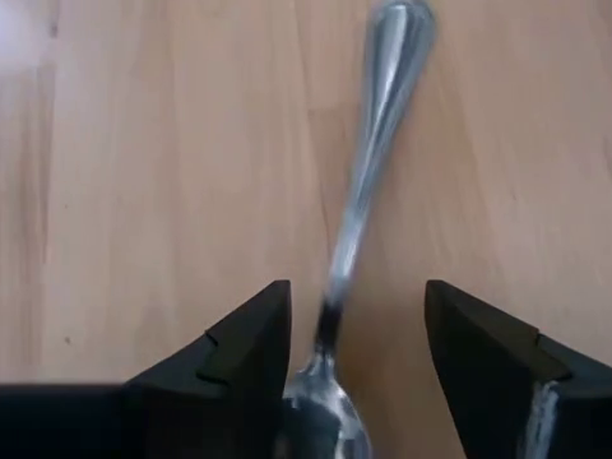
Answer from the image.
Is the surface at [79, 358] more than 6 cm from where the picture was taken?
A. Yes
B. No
A.
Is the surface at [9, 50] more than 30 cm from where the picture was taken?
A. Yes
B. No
B.
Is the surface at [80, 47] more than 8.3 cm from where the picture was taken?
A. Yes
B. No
A.
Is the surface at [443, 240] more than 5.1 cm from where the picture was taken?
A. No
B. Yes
B.
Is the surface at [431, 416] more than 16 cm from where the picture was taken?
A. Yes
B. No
B.
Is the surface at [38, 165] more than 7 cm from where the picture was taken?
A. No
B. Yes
B.
